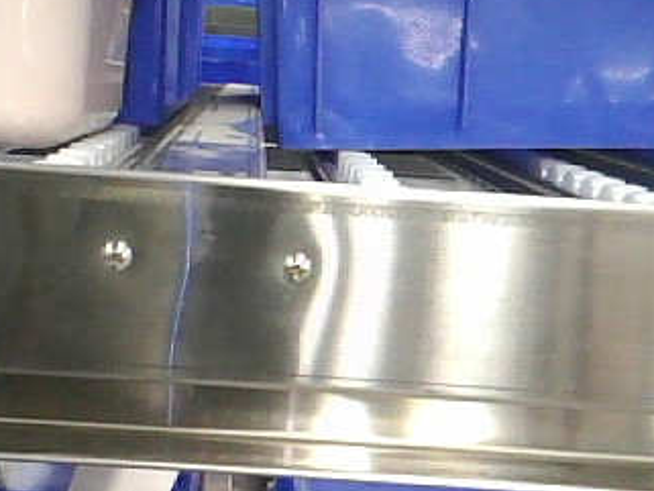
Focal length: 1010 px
Judging by depth only, is the point at (33, 94) nearer to the viewer than the point at (282, 111)?
[A] Yes [B] No

A

Judging by depth only, is the large blue bin located at (577, 11) nearer to the viewer than the point at (147, 214)?
[A] Yes [B] No

B

Judging by depth only, is the point at (467, 51) nearer to the viewer than the point at (514, 369)?
[A] Yes [B] No

B

If I'm looking through this camera, how far away is the point at (190, 375)?
[A] 0.33 metres [B] 0.53 metres

A

How far does the camera sit from the point at (282, 259)?
[A] 0.49 metres [B] 0.74 metres [C] 1.13 metres [D] 0.32 metres

D

How far from the large blue bin located at (577, 11) is the point at (282, 259)?
[A] 0.43 metres [B] 0.28 metres

A

